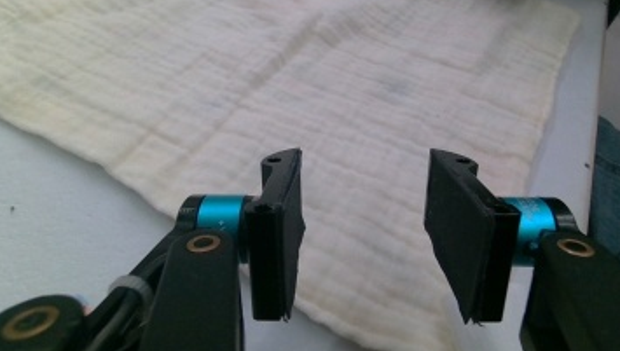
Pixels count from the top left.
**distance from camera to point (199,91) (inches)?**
7.5

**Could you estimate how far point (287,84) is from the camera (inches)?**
7.8

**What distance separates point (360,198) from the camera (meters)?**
0.162

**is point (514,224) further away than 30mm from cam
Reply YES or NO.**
YES

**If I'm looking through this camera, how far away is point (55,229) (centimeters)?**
14.3

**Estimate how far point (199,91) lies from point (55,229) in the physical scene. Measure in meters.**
0.087

